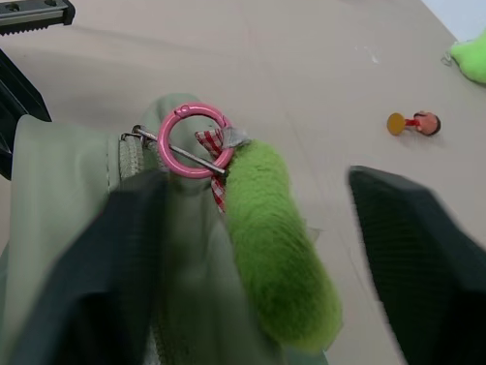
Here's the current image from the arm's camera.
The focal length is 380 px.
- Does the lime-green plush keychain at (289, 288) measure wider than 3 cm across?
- No.
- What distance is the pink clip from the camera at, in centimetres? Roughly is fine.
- 12 cm.
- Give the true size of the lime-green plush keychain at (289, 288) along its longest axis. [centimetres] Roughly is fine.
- 5 cm.
